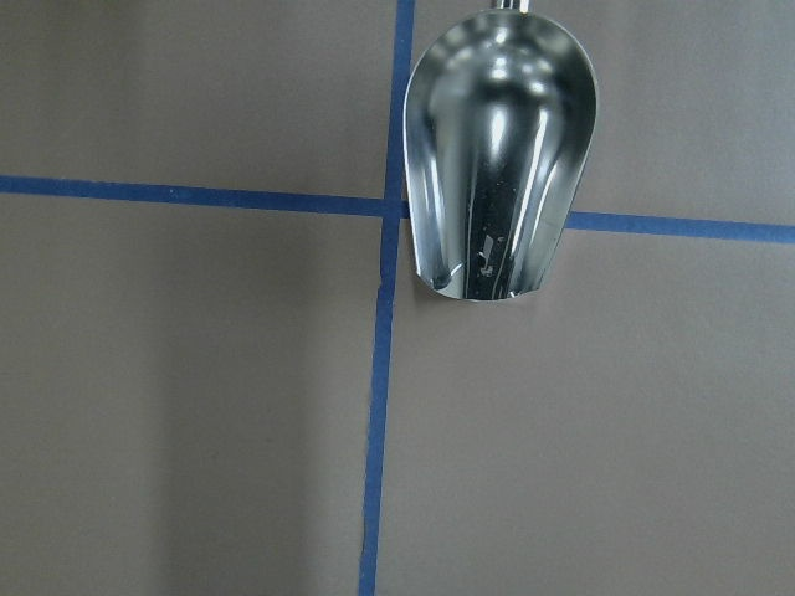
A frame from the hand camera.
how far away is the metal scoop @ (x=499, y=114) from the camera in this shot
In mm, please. About 290 millimetres.
